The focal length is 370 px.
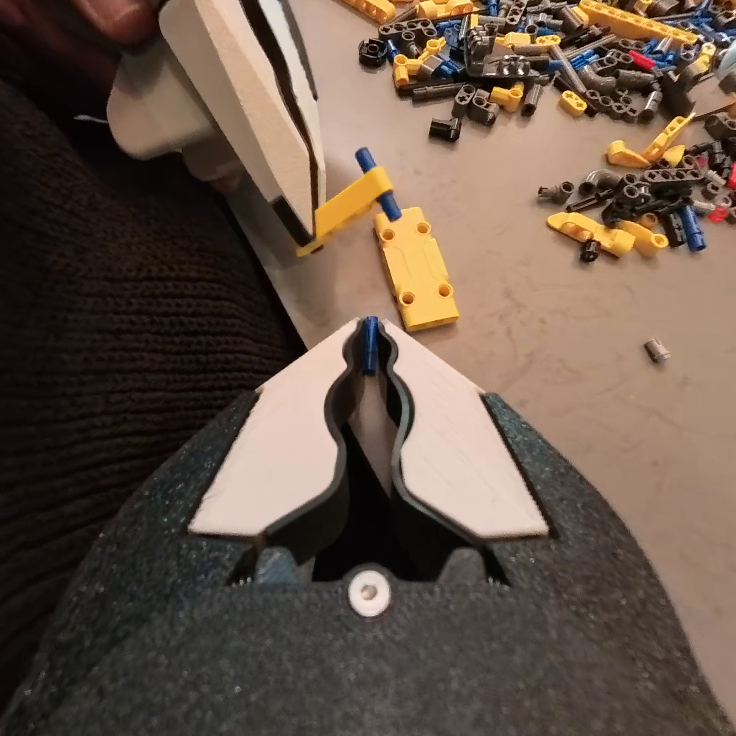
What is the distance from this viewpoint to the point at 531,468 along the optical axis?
75 millimetres

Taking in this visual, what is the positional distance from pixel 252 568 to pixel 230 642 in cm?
1.4

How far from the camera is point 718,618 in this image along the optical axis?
0.127 metres

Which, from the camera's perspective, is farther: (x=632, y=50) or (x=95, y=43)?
(x=632, y=50)

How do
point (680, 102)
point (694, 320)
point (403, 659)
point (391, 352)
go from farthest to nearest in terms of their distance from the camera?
1. point (680, 102)
2. point (694, 320)
3. point (391, 352)
4. point (403, 659)

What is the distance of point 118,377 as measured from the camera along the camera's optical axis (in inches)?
4.09

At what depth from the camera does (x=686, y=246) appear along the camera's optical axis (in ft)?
0.569

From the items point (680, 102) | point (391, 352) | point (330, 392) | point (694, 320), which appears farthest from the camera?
point (680, 102)

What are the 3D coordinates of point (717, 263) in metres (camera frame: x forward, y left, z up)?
(0.171, -0.168, 0.051)

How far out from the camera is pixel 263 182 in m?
0.110

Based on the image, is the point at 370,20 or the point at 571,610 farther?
the point at 370,20

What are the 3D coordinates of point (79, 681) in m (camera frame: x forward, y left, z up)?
(0.049, 0.037, -0.040)

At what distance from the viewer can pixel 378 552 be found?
0.443 ft

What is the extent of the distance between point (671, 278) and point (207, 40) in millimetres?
203

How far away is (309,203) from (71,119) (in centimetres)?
11.0

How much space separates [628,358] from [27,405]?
200mm

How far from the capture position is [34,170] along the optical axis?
0.314ft

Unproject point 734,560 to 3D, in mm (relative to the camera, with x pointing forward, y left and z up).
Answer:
(132, -134, -70)

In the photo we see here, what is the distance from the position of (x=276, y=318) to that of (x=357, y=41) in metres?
0.177

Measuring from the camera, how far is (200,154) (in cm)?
14.8

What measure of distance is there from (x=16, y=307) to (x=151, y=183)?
8.2 centimetres

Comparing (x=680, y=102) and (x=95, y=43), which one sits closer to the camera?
(x=95, y=43)

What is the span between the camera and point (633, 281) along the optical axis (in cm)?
16.7
